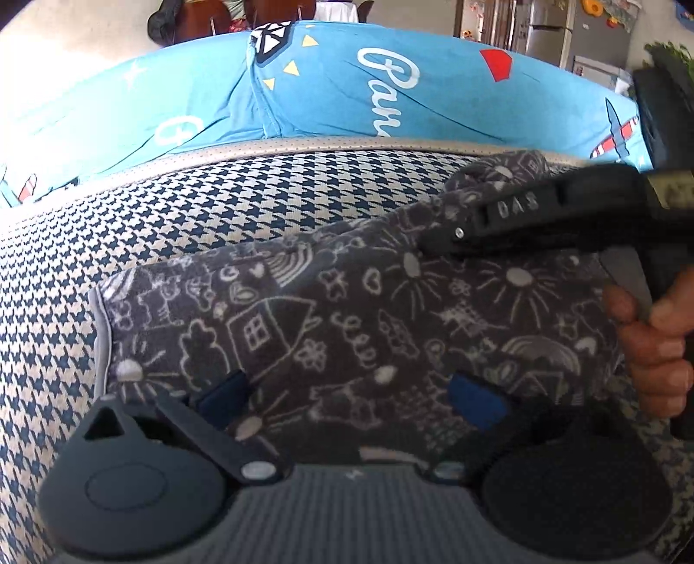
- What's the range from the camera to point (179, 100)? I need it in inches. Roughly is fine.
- Around 13 in.
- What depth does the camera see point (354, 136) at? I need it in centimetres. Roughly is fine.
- Roughly 38 cm.
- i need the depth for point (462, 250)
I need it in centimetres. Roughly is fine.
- It's roughly 18 cm from the lens.
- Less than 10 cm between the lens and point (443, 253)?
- no
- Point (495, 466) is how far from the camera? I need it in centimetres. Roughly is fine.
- Point (495, 466) sits about 6 cm away.
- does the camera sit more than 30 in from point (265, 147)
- no
